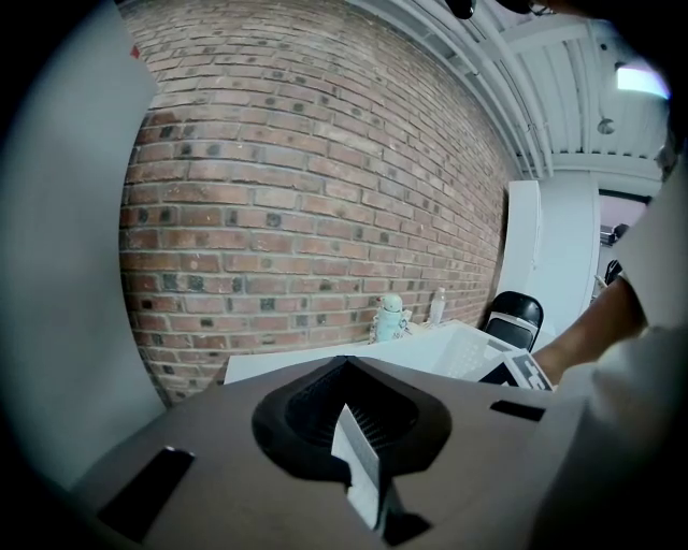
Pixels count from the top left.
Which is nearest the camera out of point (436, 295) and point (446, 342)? point (446, 342)
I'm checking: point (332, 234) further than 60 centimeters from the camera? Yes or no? no
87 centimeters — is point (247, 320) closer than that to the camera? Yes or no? yes
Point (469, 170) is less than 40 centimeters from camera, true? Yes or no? no
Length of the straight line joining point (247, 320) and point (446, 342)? 52.8 centimeters
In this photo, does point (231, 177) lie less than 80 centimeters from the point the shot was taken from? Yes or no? yes
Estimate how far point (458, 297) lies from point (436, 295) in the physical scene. 30.3 centimeters
